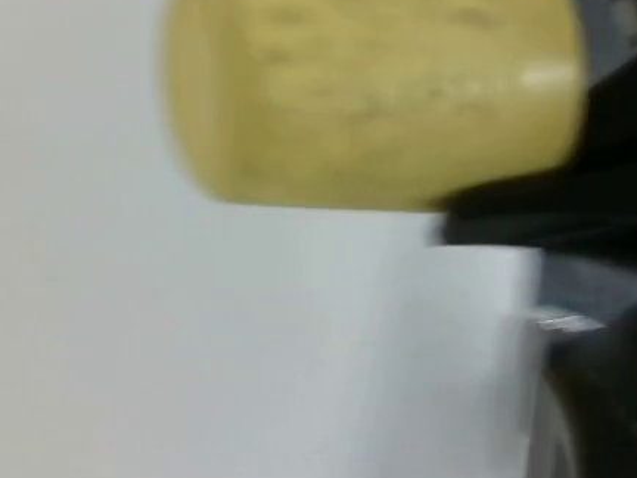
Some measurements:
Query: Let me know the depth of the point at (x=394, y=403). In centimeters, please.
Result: 57.4 cm.
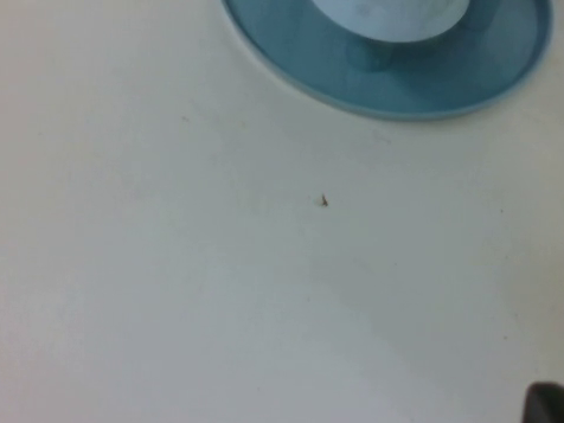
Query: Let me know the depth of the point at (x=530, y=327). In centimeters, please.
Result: 31.7 cm.
